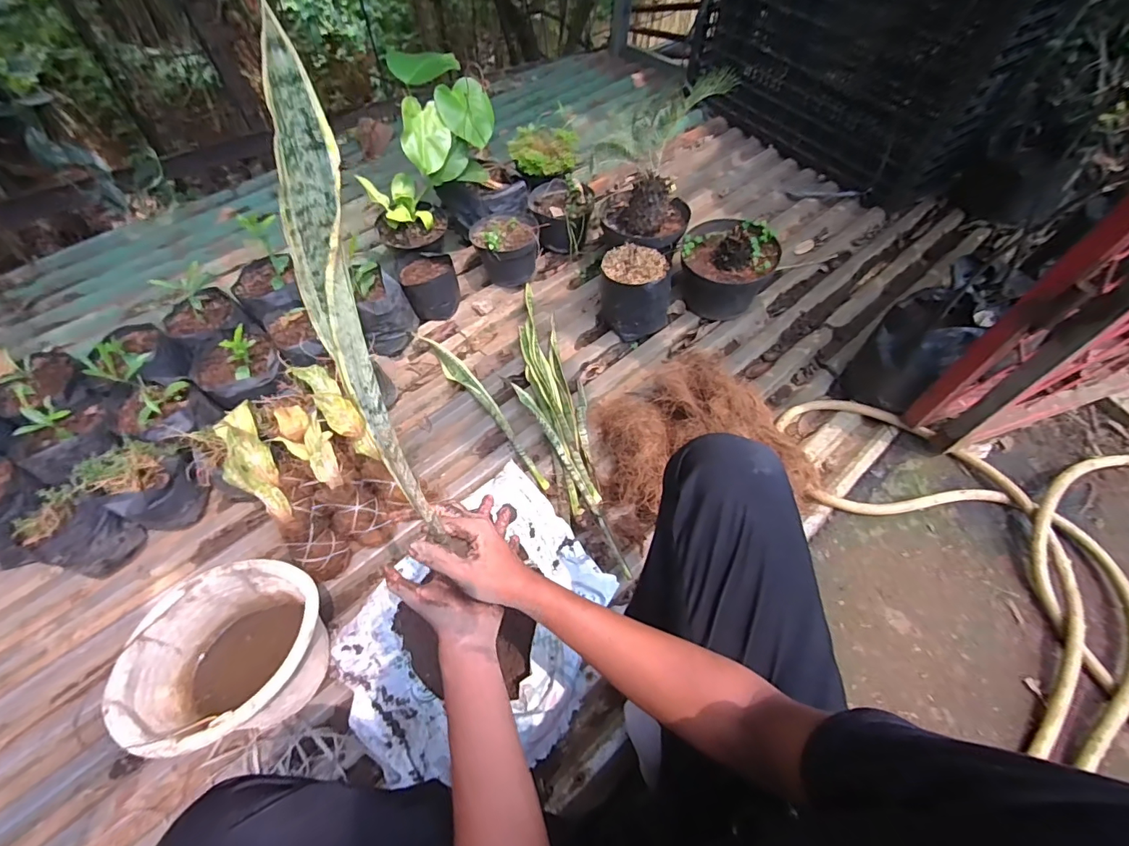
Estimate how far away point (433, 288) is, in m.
1.11
